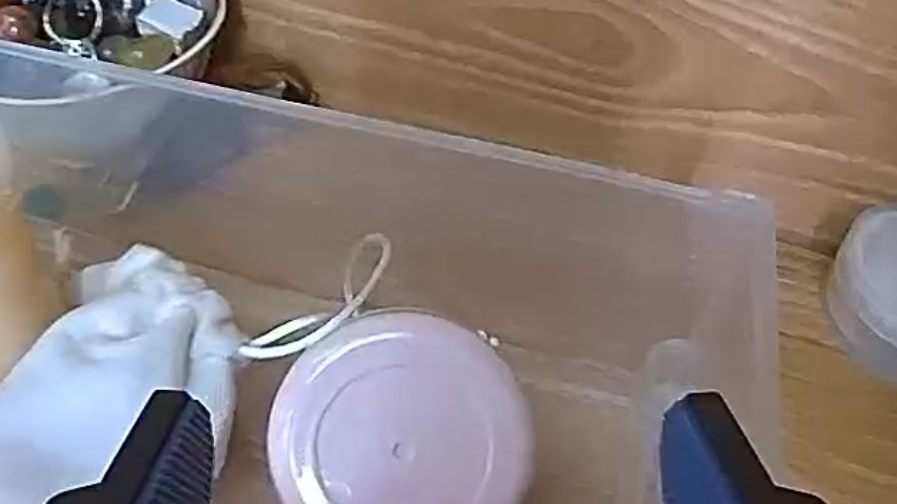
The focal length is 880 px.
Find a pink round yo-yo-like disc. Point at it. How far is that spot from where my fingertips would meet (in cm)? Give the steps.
Where the fingertips would meet: at (438, 438), depth ~ 12.9 cm
Pink round yo-yo-like disc: at (401, 427), depth ~ 19.1 cm
Ahead = object depth - fingertip depth = 19.1 - 12.9 = 6.2 cm
Right of the fingertips ~ -0.8 cm
Down from the fingertips ~ 1.5 cm
Distance = sqrt(ahead**2 + right**2 + down**2) = sqrt(6.2**2 + (-0.8)**2 + 1.5**2) = 6.4 cm
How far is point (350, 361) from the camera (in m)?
0.193
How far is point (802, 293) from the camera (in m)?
0.304
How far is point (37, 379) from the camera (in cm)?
19.1
